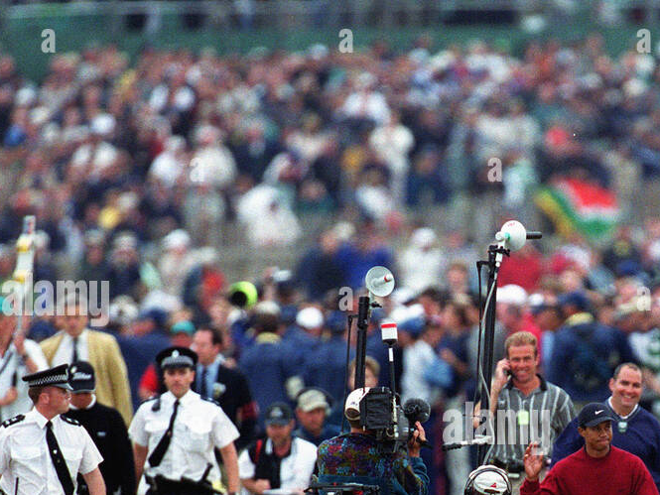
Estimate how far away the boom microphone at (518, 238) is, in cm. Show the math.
Edge pixels: (505, 221), (539, 239)
Real span across the view ≈ 22.4 cm
Span in pixels = √((539 - 505)² + (239 - 221)²) = 38 px
Focal length ≈ 2340 px
Distance from the camera = focal length · real span / span in pixels = 2340 · 22.4 / 38 = 1379.4 cm
